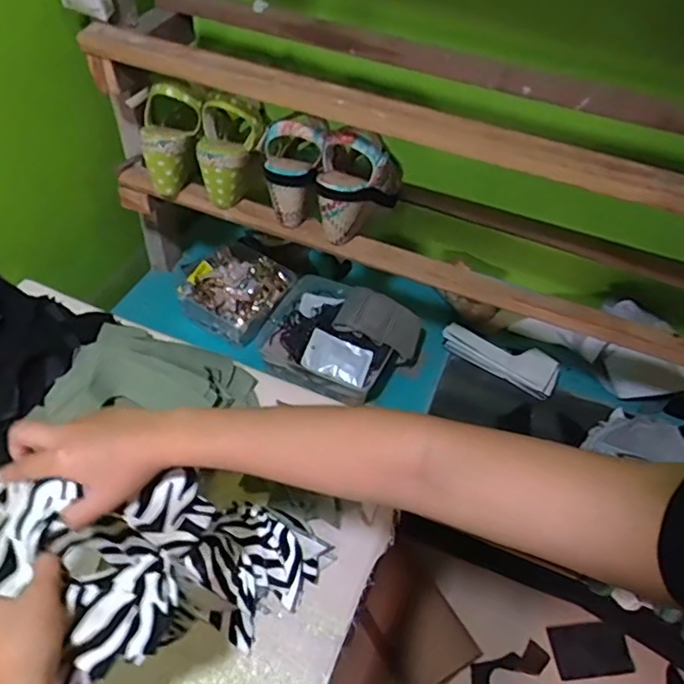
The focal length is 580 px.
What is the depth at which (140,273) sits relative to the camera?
3.543ft

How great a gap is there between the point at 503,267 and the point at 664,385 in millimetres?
351

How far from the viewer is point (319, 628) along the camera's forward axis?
0.583 m

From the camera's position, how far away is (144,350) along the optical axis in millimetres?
669

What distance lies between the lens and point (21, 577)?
417mm

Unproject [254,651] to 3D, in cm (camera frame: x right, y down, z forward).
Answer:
(-8.4, 29.9, 56.1)

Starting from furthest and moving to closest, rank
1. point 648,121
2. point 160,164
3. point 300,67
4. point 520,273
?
point 520,273
point 300,67
point 160,164
point 648,121

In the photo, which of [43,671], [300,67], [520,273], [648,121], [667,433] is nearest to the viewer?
[43,671]

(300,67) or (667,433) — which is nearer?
(667,433)

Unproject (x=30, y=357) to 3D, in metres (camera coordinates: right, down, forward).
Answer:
(-0.375, 0.019, 0.702)

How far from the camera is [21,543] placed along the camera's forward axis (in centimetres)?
43.1

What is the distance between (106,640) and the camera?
39.9 cm

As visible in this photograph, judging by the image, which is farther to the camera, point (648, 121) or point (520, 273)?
point (520, 273)

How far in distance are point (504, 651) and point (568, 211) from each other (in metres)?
0.969

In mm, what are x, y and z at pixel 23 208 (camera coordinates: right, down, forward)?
(-452, -189, 827)

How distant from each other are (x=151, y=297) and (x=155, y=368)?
451 millimetres

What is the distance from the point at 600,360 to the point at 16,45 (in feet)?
3.225

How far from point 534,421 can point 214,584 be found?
0.560m

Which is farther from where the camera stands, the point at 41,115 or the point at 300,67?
the point at 300,67

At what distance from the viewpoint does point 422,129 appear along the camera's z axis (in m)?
0.629

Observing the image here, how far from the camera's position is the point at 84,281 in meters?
0.956

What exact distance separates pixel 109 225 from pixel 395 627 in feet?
3.249

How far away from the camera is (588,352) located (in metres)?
1.005
